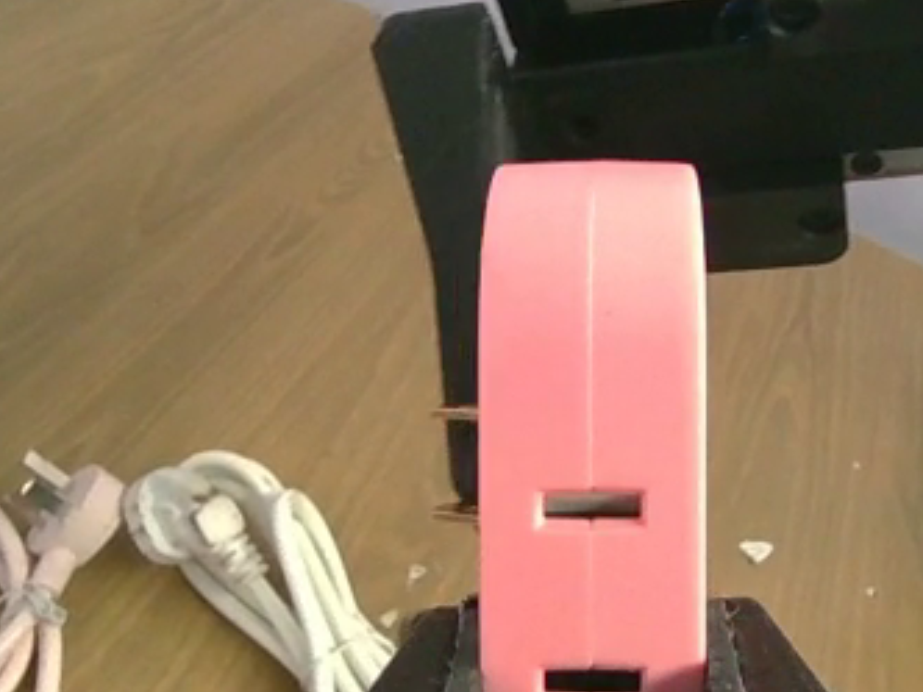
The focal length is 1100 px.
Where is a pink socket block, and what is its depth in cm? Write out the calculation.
Location: (596, 587)
Edge pixels: (482, 550), (704, 550)
Size in pixels = 704 - 482 = 222 px
True size ≈ 1.6 cm
Depth = focal length × true size / size in pixels = 1100 × 1.6 / 222 = 7.9 cm
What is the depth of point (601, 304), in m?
0.079
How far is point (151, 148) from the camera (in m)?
0.601
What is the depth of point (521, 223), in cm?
8.1
